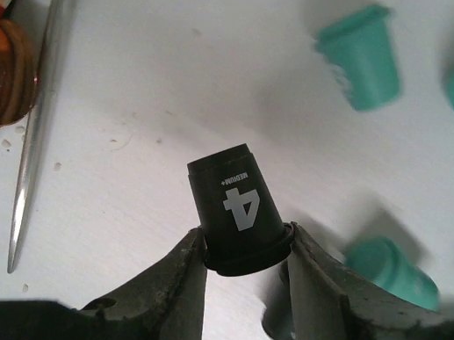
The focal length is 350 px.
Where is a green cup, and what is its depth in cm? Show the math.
Location: (356, 47)
Endpoints: (346, 17), (388, 101)
Size in pixels = sqrt((388 - 346)^2 + (101 - 17)^2) = 94 px
True size ≈ 4.3 cm
Depth = focal length * true size / size in pixels = 350 * 4.3 / 94 = 16.0 cm
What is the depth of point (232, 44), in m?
0.176
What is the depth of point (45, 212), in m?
0.198
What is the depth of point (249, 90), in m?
0.180
